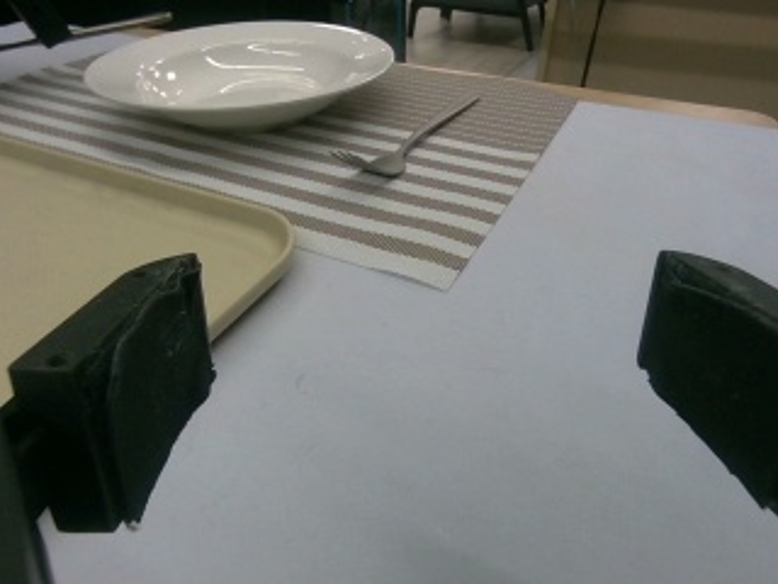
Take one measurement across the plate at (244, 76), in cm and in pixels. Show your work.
Physical size ≈ 19.5 cm
Edge pixels: (86, 76), (378, 76)
Size in the image = 378 - 86 = 292 px
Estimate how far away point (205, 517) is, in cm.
14.8
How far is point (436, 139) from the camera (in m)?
0.35
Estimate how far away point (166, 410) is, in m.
0.08
